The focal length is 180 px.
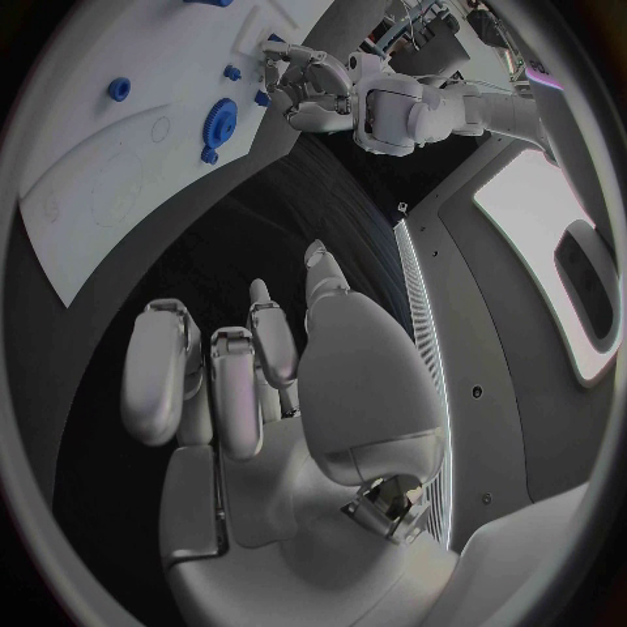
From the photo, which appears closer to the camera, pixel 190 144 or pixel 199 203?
pixel 190 144

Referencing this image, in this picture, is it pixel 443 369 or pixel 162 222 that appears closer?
pixel 162 222

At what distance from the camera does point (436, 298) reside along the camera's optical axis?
160.5 centimetres

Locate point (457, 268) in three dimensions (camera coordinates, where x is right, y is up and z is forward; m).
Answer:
(1.611, 0.384, 1.479)

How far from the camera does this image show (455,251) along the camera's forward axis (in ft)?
5.17

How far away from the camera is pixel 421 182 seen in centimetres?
230.2

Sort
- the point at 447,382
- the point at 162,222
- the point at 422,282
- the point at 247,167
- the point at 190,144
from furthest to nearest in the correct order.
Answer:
1. the point at 422,282
2. the point at 447,382
3. the point at 247,167
4. the point at 162,222
5. the point at 190,144

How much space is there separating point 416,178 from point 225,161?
322.1 cm

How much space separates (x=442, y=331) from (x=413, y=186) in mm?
2142

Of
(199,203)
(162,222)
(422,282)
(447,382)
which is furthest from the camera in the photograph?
(422,282)

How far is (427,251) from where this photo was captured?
1983 millimetres

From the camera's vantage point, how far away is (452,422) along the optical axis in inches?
38.44

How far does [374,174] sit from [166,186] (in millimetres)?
3064

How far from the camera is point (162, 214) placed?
188 millimetres

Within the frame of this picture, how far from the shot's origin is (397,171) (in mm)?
2309

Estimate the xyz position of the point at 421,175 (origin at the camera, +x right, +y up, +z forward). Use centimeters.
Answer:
(187.2, 182.4, 224.1)

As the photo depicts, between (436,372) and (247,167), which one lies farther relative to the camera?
(436,372)

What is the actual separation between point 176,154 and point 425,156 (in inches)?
131.91

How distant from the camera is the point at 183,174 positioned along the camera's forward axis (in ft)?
0.58

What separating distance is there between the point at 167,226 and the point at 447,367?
1802 millimetres

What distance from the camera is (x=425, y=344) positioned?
148.0 centimetres

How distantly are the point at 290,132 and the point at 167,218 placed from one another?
19.65 inches

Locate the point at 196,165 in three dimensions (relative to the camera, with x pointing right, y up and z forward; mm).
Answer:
(-161, 170, 190)
